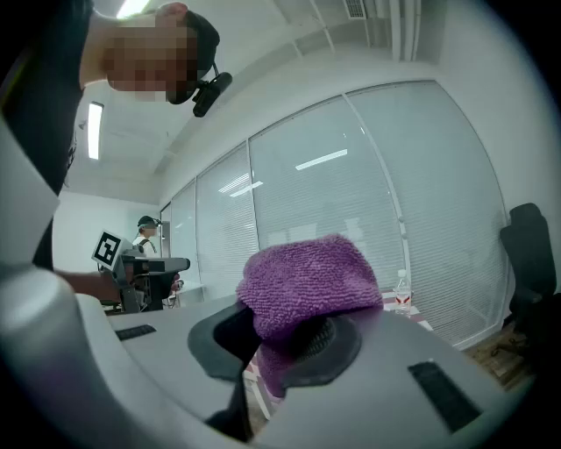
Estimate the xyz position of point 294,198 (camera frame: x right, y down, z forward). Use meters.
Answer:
(0.128, -0.189, 1.059)

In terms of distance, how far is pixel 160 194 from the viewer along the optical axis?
267.7 cm

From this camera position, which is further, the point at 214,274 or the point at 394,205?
the point at 214,274

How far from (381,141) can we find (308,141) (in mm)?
595

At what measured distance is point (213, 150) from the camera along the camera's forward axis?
65.12 inches

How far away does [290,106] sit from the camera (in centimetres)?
114.9

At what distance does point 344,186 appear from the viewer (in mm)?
883

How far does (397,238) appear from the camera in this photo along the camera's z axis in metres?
0.687

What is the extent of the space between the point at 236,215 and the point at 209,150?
1.230 meters

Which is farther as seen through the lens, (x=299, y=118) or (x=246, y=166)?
(x=246, y=166)

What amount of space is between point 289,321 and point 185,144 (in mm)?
3395

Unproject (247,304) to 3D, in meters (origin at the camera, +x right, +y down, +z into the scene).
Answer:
(-0.017, 0.046, 0.065)

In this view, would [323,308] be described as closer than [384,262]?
Yes

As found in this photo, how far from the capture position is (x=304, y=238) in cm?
99.8

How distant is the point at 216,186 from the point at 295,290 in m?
1.766

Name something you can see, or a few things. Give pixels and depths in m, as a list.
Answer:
- purple cloth (307, 281): 0.063 m

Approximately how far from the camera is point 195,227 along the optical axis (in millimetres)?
1725

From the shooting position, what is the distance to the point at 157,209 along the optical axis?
8.424 feet
